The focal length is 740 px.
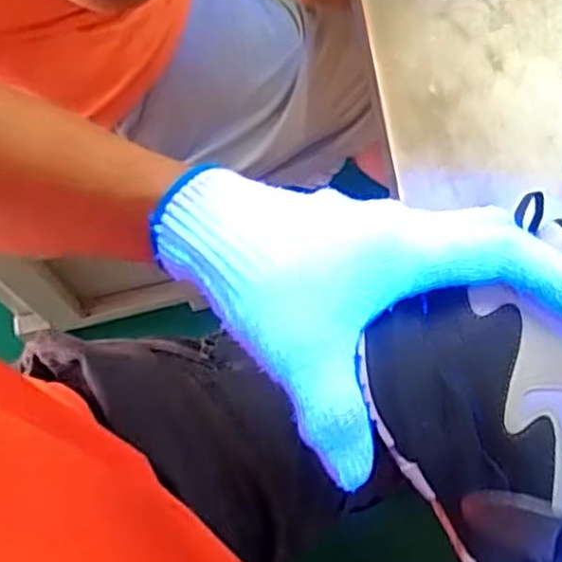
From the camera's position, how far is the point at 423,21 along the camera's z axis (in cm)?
56.8

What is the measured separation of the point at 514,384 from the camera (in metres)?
0.310

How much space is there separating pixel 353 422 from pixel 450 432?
0.043 metres

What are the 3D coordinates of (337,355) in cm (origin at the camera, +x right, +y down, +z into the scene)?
(2.5, 3.1, 30.7)

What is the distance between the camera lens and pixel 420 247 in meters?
0.309

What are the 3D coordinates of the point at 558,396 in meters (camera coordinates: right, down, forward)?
(0.123, 0.052, 0.312)

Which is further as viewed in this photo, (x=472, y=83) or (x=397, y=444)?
(x=472, y=83)

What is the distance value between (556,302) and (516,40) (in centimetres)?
33.3

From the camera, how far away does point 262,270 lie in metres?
0.309

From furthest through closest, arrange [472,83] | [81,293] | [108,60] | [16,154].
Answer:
[81,293] → [108,60] → [472,83] → [16,154]

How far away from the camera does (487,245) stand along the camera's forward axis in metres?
0.300

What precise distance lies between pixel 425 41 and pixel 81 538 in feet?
1.354

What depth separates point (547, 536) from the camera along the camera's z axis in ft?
0.895

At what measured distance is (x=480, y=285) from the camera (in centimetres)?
31.4

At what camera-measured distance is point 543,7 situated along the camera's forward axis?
1.858ft

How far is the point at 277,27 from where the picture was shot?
30.51 inches

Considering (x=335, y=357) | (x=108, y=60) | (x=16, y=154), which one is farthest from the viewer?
(x=108, y=60)

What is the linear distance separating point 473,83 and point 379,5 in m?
0.103

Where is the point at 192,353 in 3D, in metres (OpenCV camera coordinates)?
(-0.066, 0.057, 0.606)

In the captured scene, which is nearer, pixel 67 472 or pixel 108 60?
pixel 67 472

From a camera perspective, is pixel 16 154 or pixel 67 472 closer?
pixel 16 154

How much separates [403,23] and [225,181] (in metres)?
0.295

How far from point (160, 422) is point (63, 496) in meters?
0.174
